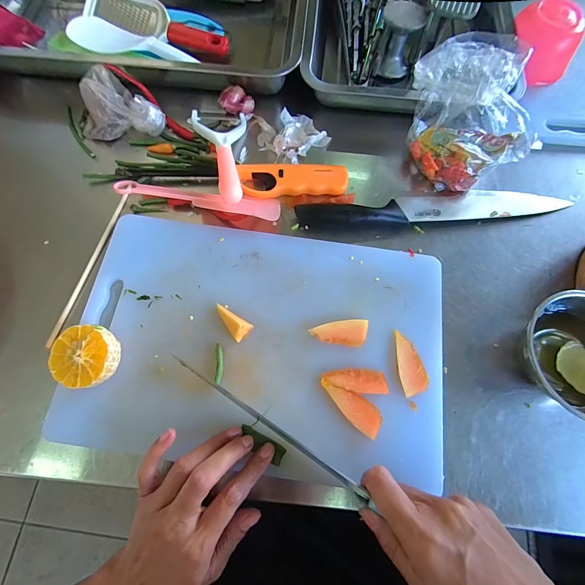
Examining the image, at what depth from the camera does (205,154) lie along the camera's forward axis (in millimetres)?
370

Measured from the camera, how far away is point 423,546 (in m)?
0.184

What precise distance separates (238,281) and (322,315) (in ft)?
0.305

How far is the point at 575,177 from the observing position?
1.198ft

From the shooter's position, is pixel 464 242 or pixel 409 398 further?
pixel 464 242

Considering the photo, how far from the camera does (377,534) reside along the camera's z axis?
0.215 metres

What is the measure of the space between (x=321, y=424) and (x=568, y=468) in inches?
8.82

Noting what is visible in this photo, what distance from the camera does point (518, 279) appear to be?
32.2cm

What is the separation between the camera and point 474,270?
0.326m

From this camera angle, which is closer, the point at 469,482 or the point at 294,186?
the point at 469,482

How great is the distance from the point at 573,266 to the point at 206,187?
1.398 feet

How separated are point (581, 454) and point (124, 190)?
0.527 meters

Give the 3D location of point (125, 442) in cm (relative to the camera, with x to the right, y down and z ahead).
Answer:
(-14.6, 13.1, 26.2)

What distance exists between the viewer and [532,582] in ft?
0.577

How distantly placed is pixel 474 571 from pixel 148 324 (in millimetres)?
305

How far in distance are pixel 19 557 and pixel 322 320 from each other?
53.64 inches

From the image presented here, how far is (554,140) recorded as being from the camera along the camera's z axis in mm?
367

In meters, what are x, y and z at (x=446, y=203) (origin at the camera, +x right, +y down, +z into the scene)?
(0.178, -0.102, 0.346)

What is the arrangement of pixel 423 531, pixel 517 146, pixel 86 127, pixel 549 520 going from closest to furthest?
pixel 423 531 → pixel 549 520 → pixel 517 146 → pixel 86 127

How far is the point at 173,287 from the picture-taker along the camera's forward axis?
1.010 feet

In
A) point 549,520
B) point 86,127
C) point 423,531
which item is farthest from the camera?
point 86,127

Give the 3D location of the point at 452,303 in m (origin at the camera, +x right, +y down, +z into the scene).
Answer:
(0.167, 0.012, 0.313)

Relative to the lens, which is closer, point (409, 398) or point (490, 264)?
point (409, 398)
